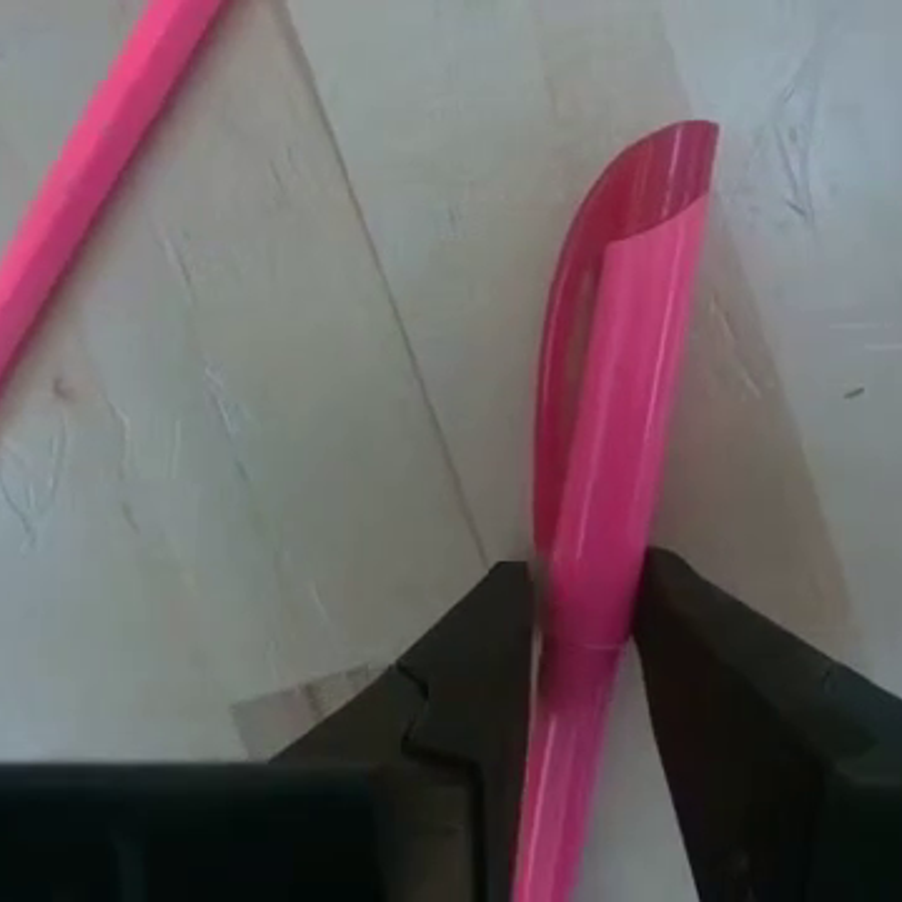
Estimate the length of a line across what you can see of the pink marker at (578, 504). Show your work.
Physical span ≈ 1.4 cm
Edge pixels: (534, 497), (652, 518)
Span in the image = √((652 - 534)² + (518 - 497)²) = 120 px
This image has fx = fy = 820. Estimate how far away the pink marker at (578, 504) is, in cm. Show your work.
Depth = focal length · physical span / span in the image = 820 · 1.4 / 120 = 9.6 cm
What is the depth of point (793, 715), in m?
0.065
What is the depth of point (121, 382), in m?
0.100
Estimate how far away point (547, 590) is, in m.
0.099
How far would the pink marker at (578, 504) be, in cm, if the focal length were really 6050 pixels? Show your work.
Depth = focal length · physical span / span in the image = 6050 · 1.4 / 120 = 70.6 cm
